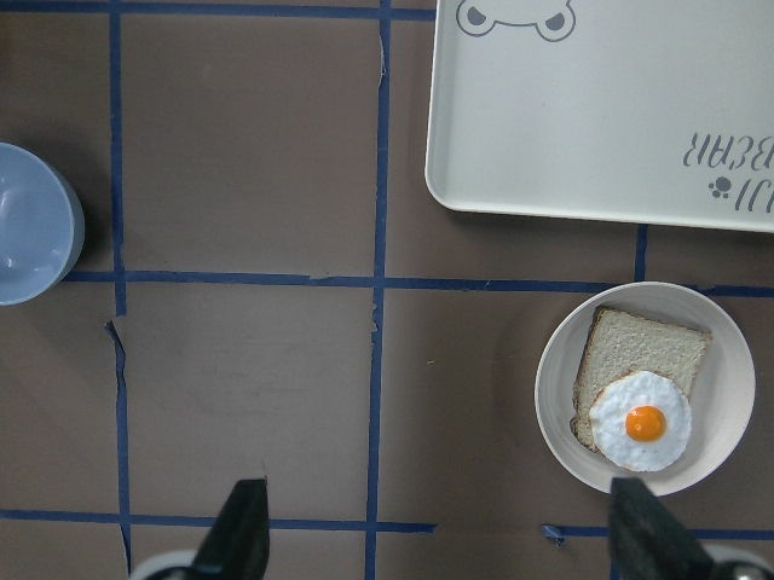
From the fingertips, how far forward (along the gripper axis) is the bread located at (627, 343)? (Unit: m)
Roughly 0.344 meters ahead of the tips.
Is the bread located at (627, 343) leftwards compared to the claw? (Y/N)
N
